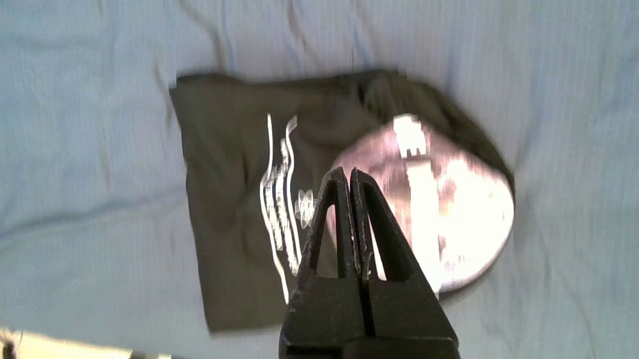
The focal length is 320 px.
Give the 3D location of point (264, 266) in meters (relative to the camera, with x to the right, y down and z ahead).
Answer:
(-0.047, 0.073, 0.272)

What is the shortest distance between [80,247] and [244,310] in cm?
20.0

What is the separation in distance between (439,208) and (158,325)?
32.3 centimetres

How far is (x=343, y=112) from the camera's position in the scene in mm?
247

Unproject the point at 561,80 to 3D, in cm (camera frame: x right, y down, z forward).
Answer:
(19.4, -8.1, 25.3)

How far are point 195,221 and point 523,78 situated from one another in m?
0.31

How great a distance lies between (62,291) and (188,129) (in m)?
0.25

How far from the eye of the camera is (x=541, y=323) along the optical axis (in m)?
0.28

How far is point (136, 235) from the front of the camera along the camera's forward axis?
338 millimetres

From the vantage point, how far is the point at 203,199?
0.29 meters

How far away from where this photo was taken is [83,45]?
12.58 inches

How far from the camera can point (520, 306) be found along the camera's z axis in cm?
28.5

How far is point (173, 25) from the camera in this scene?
0.31 m

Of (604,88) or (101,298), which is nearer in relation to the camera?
(604,88)

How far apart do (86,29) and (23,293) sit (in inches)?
12.03

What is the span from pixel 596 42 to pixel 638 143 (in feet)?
0.28

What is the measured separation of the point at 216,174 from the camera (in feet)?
0.92

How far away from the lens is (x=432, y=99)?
0.24 metres

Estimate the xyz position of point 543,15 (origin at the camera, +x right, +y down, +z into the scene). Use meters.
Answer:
(0.178, -0.132, 0.251)

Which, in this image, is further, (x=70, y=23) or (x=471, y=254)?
(x=70, y=23)
